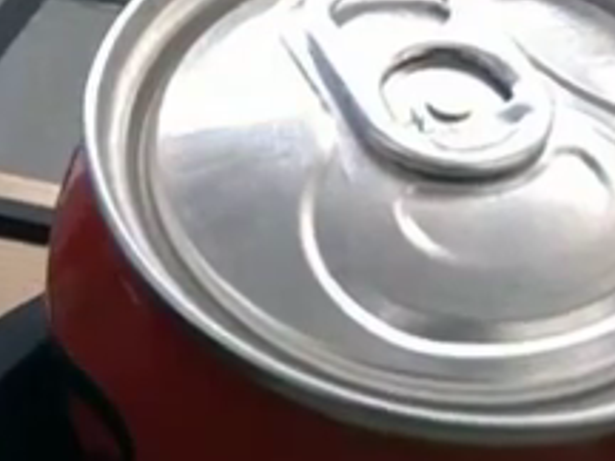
> camera to the point at (303, 325) distance pls
In metres, please.
0.065m
> how far apart the point at (351, 44) and the red can at pixel (439, 212)
In metres, please.
0.018m
> Tell me the distance between the camera and the red can at pixel (439, 212). In metres, please.
0.070m
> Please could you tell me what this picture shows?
It shows a close-up of the silver top of a red drink can, with its pull tab still in place.
> the depth at the point at (66, 66)? In metres, please.
1.536m
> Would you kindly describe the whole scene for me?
A red can with a shiny silver top fills most of the view, seen at an angle from above. Its pull tab is in place and the lid appears unopened. Along the left side there are dark parts in front of tan and grey surfaces.
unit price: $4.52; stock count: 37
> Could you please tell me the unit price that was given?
It is $4.52.
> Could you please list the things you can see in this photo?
I can see a red can with a silver lid and pull tab, some black parts at the left edge, and a tan and grey background.
